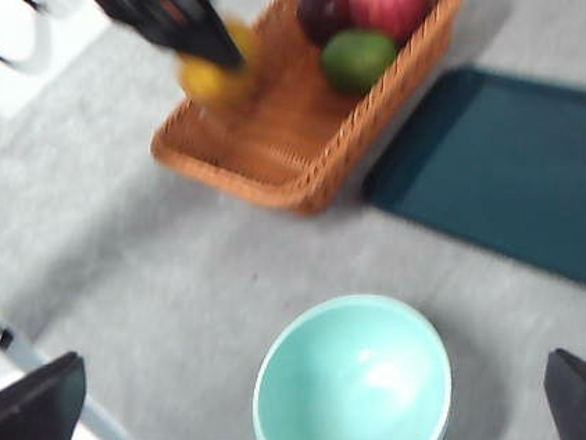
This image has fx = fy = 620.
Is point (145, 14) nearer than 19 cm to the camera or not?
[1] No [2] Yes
1
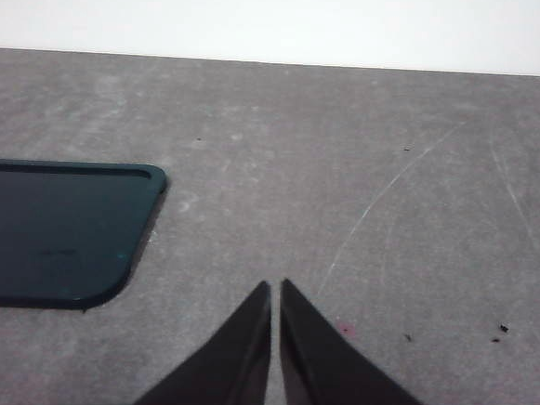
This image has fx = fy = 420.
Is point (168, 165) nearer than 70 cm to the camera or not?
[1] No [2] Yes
2
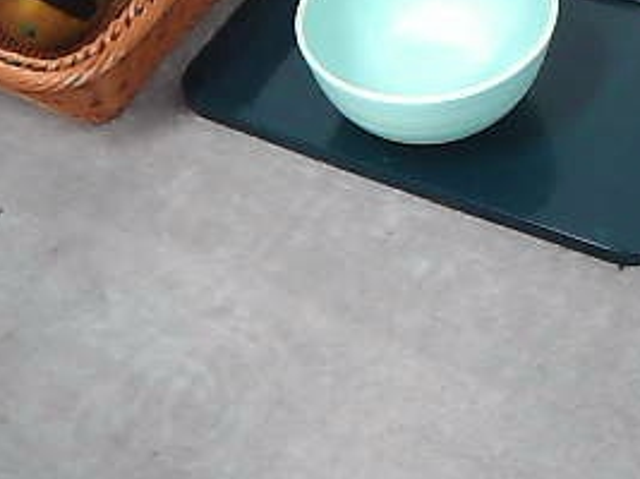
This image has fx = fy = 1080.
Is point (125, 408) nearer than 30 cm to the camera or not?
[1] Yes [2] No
2
